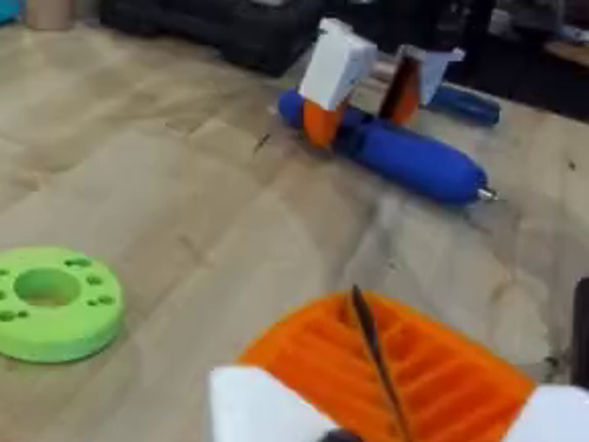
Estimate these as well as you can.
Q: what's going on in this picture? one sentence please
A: a gripper with orange and white fingers is over a wooden work surface holding a lime-green ring with holes in it, a blue pen-shaped tool and some dark items at the back.
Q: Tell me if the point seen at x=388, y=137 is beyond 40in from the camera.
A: no
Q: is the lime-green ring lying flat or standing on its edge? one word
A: flat
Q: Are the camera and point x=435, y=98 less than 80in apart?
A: yes
